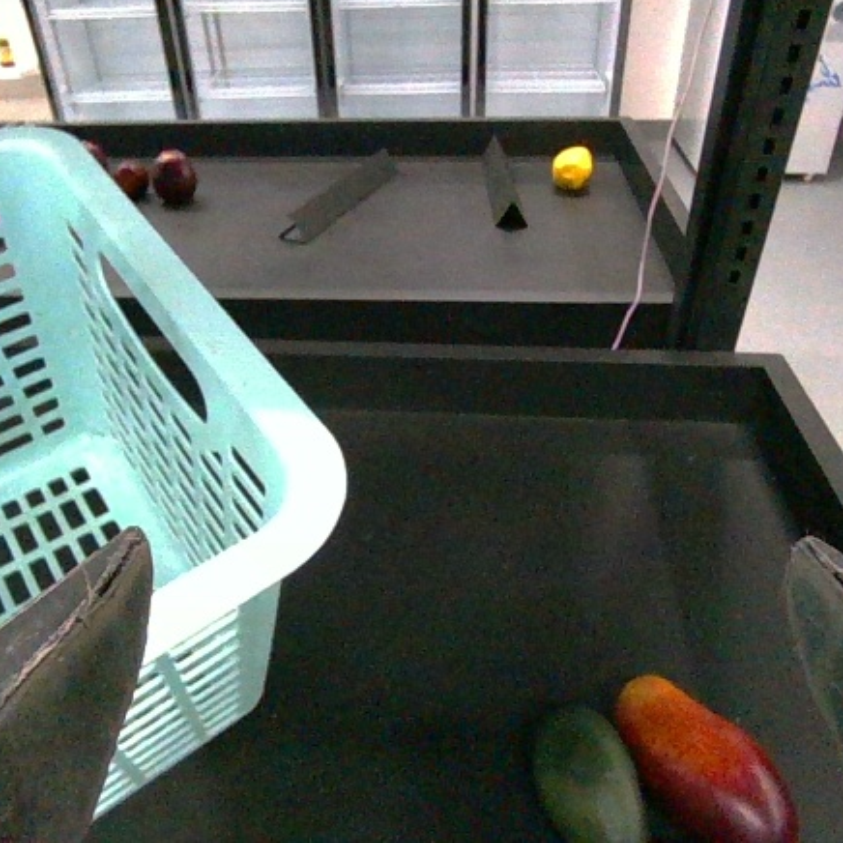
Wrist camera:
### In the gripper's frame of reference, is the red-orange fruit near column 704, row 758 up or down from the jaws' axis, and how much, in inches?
You'd move 13.0 inches down.

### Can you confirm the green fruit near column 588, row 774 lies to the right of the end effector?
Yes.

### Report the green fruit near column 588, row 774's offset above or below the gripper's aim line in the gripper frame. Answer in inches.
You'd move 13.3 inches down.

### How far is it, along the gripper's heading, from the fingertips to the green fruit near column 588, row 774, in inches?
7.5 inches in the pointing direction.

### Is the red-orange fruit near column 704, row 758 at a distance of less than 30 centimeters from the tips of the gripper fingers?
No.

